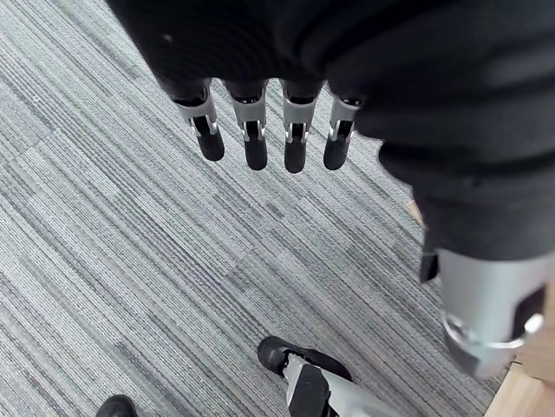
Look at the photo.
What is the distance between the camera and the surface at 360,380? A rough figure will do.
About 52 centimeters.
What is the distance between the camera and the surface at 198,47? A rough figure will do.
About 6 centimeters.
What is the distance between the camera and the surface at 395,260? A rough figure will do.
About 59 centimeters.
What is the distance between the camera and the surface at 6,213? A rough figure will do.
About 50 centimeters.
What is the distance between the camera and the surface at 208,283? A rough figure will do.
About 52 centimeters.
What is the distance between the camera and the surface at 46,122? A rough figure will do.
About 55 centimeters.
